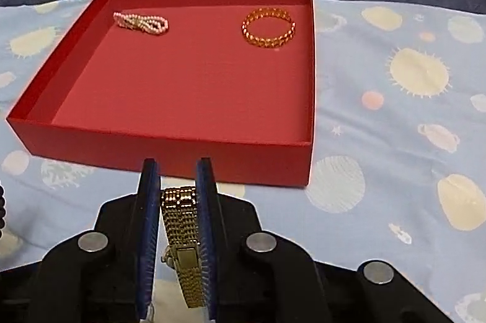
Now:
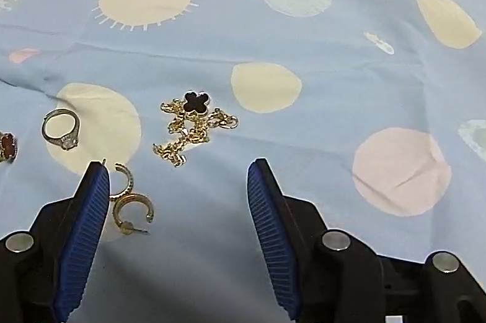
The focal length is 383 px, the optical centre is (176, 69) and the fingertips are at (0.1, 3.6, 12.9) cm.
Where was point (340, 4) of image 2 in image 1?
[371, 196]
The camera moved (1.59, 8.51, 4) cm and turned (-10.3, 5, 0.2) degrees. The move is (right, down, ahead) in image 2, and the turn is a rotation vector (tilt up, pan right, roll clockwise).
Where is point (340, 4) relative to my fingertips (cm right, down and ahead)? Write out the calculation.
Same point in image 1: (371, 196)
Lens distortion: too large to triangulate
Depth: about 21.7 cm
Right of the camera: about 10.0 cm
Down from the camera: about -4.0 cm
Offset = (right, down, depth) - fingertips = (10.0, -4.0, 21.7) - (0.1, 3.6, 12.9) = (9.9, -7.6, 8.8) cm
Between the fingers? no
